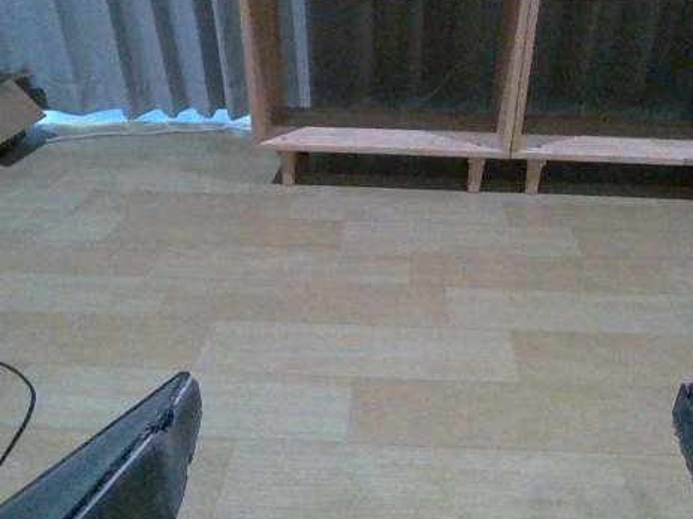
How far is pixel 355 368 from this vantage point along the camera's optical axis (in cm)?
89.0

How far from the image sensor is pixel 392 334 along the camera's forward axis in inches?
37.75

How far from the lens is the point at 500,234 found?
1.253 meters

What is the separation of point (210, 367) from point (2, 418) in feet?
0.906

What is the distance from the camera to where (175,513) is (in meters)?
0.094

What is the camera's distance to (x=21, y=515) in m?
0.070

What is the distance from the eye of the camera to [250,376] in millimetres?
879

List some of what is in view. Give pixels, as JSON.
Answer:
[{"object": "floor", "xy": [397, 313]}]

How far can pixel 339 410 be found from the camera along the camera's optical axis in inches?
31.97

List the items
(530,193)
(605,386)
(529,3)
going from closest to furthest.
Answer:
(605,386) < (529,3) < (530,193)

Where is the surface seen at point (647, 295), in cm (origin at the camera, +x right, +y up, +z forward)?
(54.6, -6.5, 104.8)

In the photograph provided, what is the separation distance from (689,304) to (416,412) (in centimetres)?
56.8

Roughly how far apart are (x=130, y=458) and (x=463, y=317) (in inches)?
37.28

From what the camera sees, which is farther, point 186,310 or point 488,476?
point 186,310

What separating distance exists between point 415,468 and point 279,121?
112.6cm

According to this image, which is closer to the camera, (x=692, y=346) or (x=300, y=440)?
(x=300, y=440)

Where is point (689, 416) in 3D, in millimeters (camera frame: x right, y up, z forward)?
(57, -26, 94)

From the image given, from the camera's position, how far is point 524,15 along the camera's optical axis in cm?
123.6
